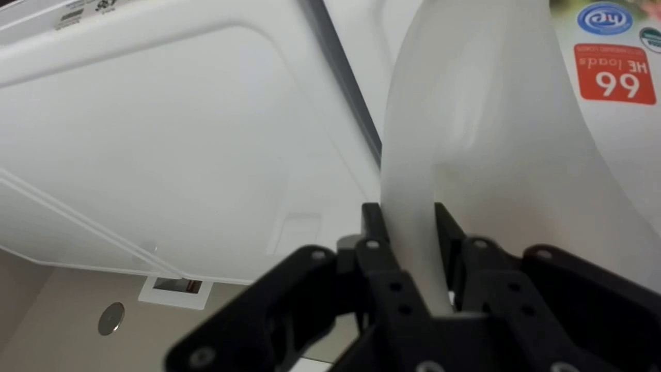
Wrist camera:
<question>So how far away from us is the surface at (364, 123) in this picture?
(a) 353 mm
(b) 177 mm
(c) 89 mm
(d) 703 mm</question>
<answer>a</answer>
<question>So how far away from us is the surface at (380, 90) in this picture?
(a) 126 mm
(b) 196 mm
(c) 476 mm
(d) 306 mm</question>
<answer>d</answer>
<question>So how far away from us is the surface at (96, 83) in this picture?
(a) 383 mm
(b) 217 mm</question>
<answer>a</answer>
